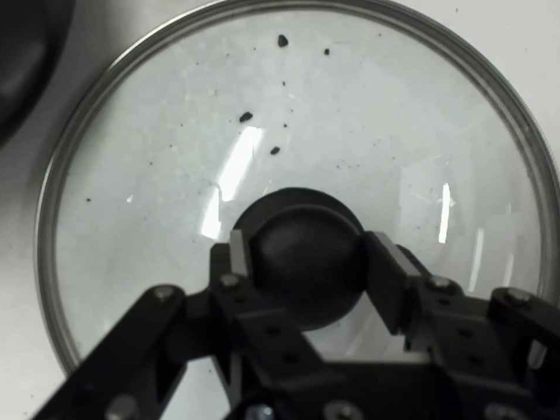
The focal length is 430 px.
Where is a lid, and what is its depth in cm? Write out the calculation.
Position in the image: (327, 97)
Endpoints: (40, 200), (539, 132)
Size in pixels = √((539 - 40)² + (200 - 132)²) = 504 px
Physical size ≈ 24.5 cm
Depth = focal length × physical size / size in pixels = 430 × 24.5 / 504 = 20.9 cm
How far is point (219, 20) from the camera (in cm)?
21.7
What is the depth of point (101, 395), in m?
0.084
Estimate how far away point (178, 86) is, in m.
0.219
